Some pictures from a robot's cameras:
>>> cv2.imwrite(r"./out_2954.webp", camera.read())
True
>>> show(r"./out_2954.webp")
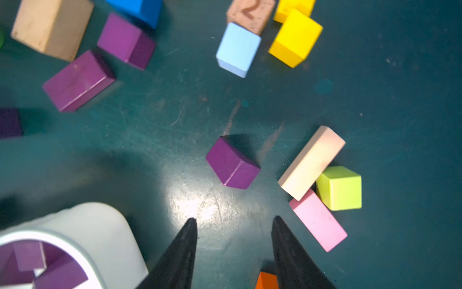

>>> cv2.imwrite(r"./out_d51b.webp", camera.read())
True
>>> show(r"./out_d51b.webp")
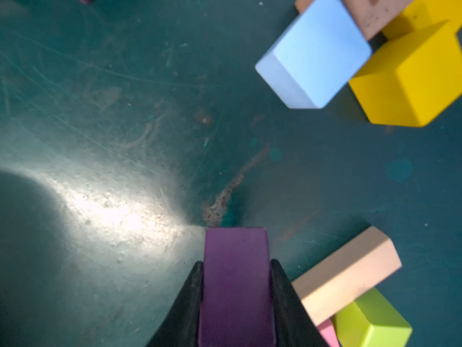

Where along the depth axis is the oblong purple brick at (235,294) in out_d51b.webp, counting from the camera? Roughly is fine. Around 0.08 m
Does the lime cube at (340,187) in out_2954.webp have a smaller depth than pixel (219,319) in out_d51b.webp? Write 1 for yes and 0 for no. 0
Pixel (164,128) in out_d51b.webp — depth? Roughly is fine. Around 0.10 m
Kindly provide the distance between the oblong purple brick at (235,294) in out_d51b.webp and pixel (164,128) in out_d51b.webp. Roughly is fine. Around 0.08 m
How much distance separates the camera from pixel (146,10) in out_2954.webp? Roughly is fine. Around 0.14 m
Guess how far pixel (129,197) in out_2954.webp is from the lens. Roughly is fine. Around 0.18 m
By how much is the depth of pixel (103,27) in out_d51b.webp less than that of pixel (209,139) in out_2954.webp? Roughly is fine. 0.09 m
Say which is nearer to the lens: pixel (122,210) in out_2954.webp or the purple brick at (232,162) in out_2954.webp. The purple brick at (232,162) in out_2954.webp
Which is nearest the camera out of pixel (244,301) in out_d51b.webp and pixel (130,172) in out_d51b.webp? Pixel (244,301) in out_d51b.webp
